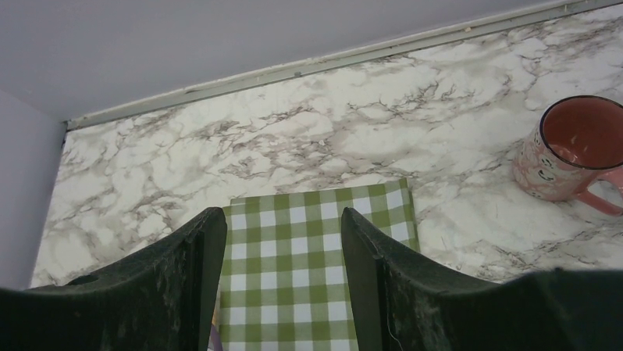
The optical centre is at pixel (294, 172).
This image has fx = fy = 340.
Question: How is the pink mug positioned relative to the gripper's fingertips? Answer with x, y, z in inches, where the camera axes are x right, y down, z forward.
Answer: 13.0, -3.3, 8.9

